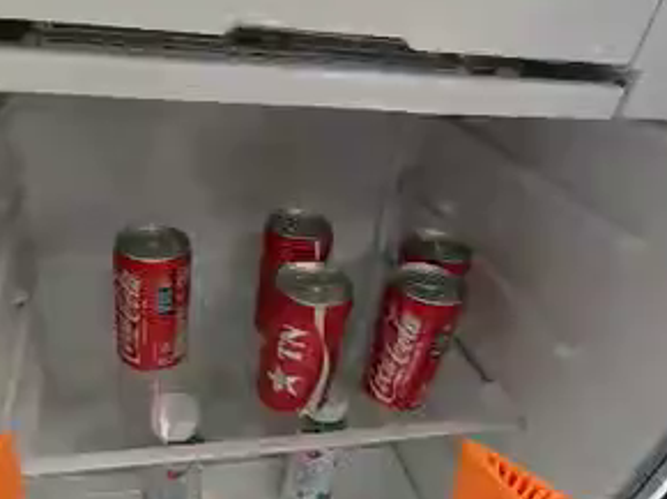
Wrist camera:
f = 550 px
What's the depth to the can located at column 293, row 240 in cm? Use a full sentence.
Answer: The camera is separated from the can located at column 293, row 240 by 43.3 cm.
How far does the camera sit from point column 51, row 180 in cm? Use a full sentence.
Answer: Measured from the camera, point column 51, row 180 is 48.7 cm away.
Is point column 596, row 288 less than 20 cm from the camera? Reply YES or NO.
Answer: NO
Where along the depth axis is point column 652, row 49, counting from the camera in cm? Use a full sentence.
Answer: Measured from the camera, point column 652, row 49 is 31.2 cm away.
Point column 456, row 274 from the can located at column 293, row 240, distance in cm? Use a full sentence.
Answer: Point column 456, row 274 and the can located at column 293, row 240 are 12.9 cm apart.
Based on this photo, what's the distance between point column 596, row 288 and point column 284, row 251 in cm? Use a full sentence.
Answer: The straight-line distance between point column 596, row 288 and point column 284, row 251 is 21.5 cm.
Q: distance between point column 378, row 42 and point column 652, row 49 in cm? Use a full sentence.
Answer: The real-world distance between point column 378, row 42 and point column 652, row 49 is approximately 14.1 cm.
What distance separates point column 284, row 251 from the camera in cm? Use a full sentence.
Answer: From where the picture was taken, point column 284, row 251 is about 43.5 cm away.
